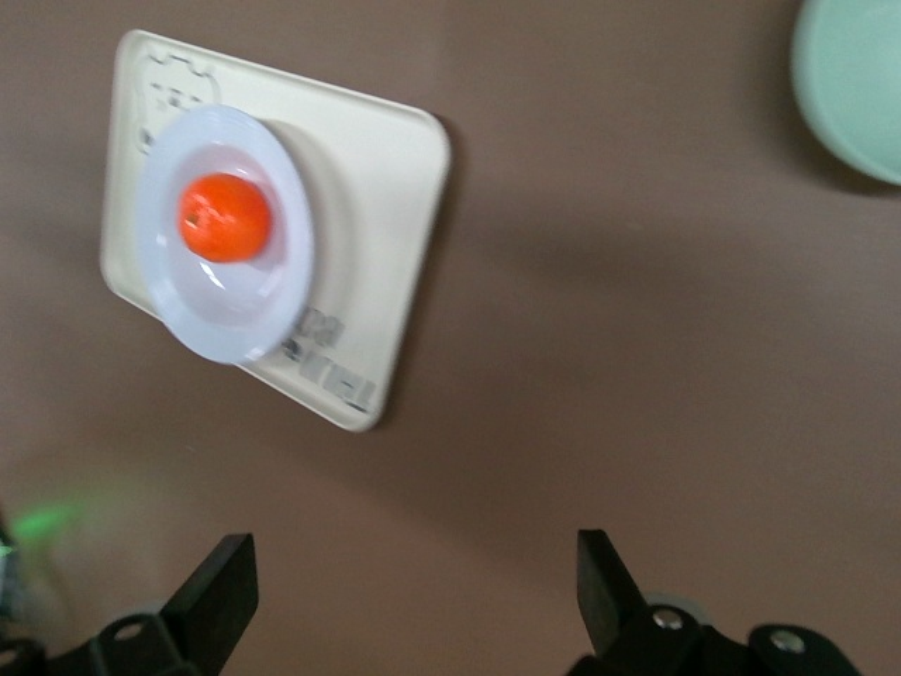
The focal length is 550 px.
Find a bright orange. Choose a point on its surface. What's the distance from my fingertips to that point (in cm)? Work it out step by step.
Where the fingertips would meet: pixel (418, 538), depth ≈ 16.4 cm
Bright orange: pixel (223, 210), depth ≈ 43.0 cm
Ahead = object depth − fingertip depth = 43.0 − 16.4 = 26.6 cm
Right of the fingertips ≈ -17.2 cm
Down from the fingertips ≈ -16.3 cm
Total distance = √(ahead² + right² + down²) = √(26.6² + (-17.2)² + (-16.3)²) = 35.6 cm
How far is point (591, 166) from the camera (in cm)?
35.3
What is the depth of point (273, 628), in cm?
57.8
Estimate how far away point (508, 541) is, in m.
0.428
